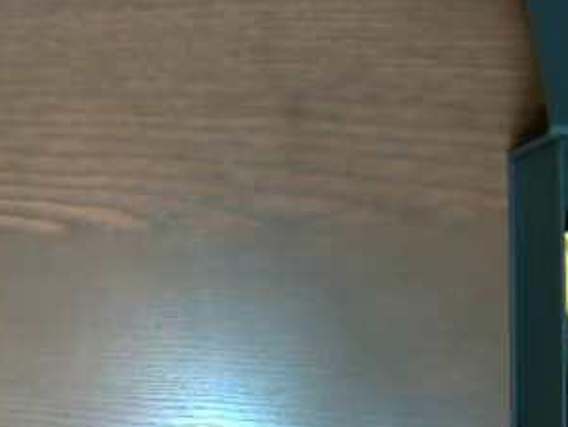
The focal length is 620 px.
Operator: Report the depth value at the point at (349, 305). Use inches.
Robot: 15.6 inches
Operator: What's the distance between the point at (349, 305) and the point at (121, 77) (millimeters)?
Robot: 211 millimeters
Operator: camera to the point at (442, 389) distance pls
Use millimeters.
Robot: 391 millimeters
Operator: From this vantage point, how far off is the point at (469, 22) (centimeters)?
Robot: 39.4 centimeters
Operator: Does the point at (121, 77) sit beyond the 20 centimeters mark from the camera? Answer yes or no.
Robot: Yes
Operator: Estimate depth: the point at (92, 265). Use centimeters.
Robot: 41.4 centimeters
